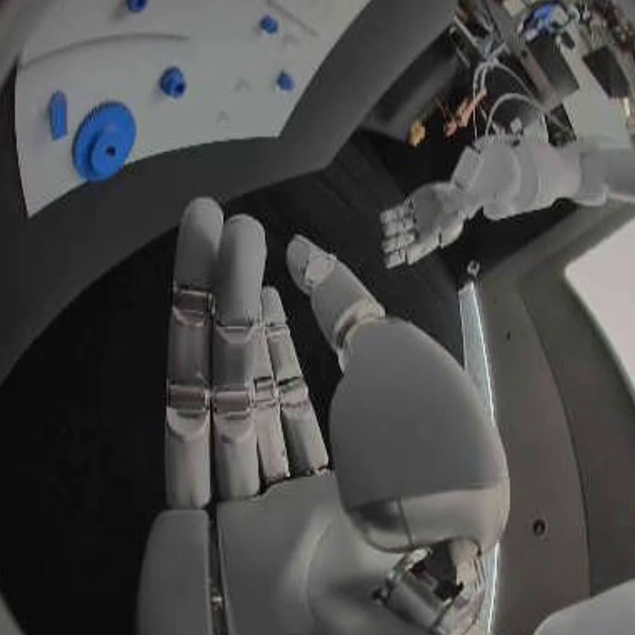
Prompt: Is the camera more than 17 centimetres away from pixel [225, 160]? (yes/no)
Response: Yes.

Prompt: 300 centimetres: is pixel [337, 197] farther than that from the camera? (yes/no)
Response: No.

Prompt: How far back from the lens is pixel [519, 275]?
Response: About 198.8 centimetres.

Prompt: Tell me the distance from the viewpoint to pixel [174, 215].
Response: About 31.3 centimetres.

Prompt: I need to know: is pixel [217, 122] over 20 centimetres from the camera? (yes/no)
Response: Yes.

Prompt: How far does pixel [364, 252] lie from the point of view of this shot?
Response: About 136.0 centimetres.

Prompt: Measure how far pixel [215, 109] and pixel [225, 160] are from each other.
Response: About 11.1 centimetres.

